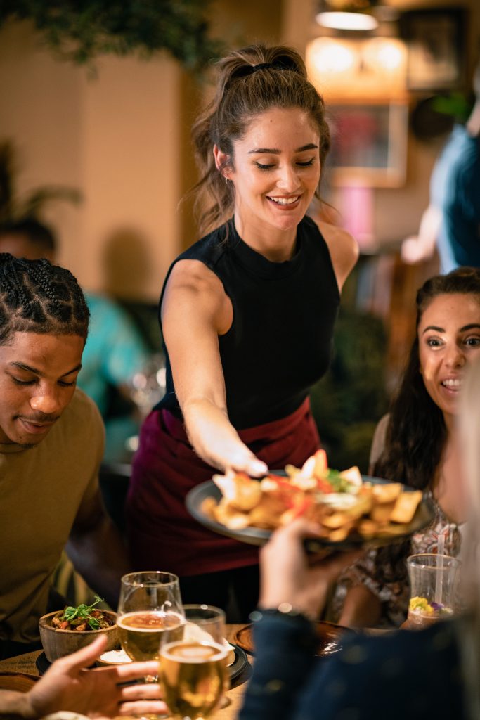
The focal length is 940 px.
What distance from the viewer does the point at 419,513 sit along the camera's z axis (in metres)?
1.22

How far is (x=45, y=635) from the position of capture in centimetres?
145

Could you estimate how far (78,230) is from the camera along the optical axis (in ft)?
17.2

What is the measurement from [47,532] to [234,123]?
2.97 feet

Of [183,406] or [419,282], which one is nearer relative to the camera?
[183,406]

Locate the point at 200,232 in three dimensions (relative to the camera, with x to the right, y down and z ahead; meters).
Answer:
(-0.09, -0.31, 2.26)

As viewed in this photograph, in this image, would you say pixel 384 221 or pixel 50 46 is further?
pixel 384 221

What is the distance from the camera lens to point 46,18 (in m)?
3.98

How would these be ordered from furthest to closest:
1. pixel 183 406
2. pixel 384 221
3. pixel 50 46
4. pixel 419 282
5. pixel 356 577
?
pixel 384 221 > pixel 419 282 > pixel 50 46 > pixel 356 577 > pixel 183 406

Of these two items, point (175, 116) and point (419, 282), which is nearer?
point (175, 116)

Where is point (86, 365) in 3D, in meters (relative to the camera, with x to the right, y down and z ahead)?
(-0.69, 0.02, 4.22)

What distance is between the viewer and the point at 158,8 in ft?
13.1

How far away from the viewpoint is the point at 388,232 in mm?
8031

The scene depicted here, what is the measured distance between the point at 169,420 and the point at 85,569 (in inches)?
14.8

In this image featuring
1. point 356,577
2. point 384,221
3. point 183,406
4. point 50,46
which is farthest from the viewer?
point 384,221

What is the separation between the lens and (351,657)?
98 cm

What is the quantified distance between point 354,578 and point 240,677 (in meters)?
0.67

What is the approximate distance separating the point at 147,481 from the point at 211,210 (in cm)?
65

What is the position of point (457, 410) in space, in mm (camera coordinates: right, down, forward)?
(475, 110, 2055)

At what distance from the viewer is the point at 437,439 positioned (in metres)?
2.17

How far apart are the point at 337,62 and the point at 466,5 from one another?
6.33 feet

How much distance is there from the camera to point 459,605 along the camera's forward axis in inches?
63.4

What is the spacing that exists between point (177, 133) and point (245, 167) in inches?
135
